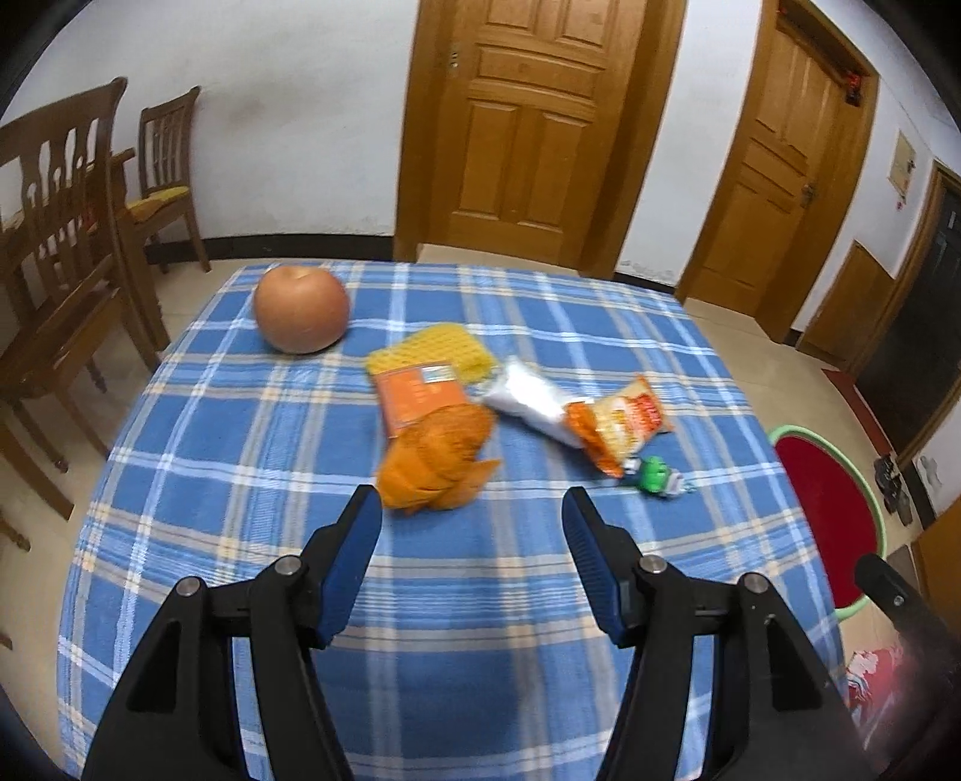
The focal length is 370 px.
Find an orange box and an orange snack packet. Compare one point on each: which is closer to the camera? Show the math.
Orange box: at (412, 392), depth ≈ 18.3 cm
Orange snack packet: at (612, 426), depth ≈ 20.4 cm
Comparison: 18.3 < 20.4
Answer: orange box
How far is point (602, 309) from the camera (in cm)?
36.4
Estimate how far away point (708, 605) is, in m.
0.06
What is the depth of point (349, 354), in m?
0.27
